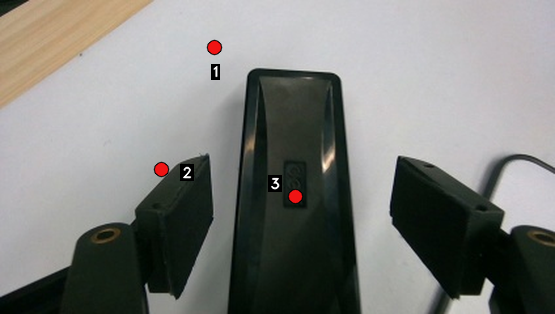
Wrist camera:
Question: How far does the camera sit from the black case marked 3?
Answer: 12.1 centimetres.

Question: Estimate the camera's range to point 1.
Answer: 18.8 centimetres.

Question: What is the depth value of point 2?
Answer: 15.2 centimetres.

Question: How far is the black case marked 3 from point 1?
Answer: 12.3 centimetres.

